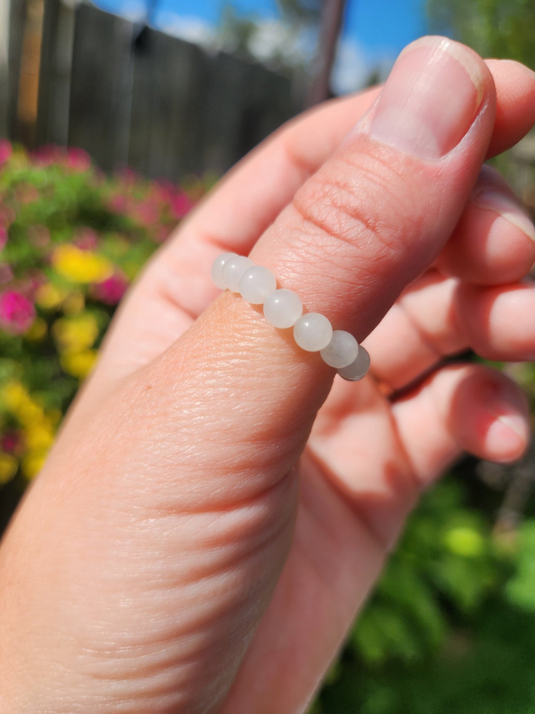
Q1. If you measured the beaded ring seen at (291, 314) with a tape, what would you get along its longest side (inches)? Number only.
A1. 0.9

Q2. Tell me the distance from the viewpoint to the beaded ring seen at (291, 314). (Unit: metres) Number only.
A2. 0.085

